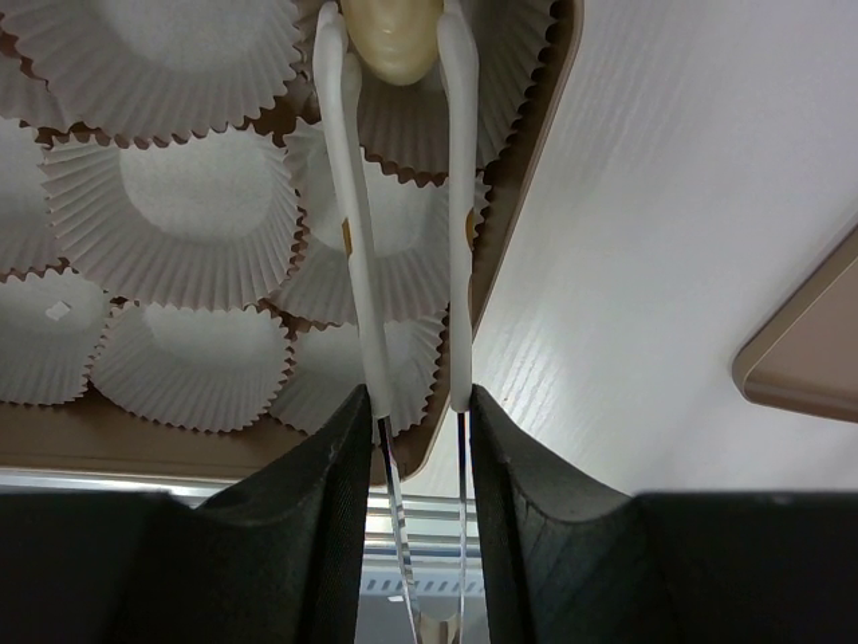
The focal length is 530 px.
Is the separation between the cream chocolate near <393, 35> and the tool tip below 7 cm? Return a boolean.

false

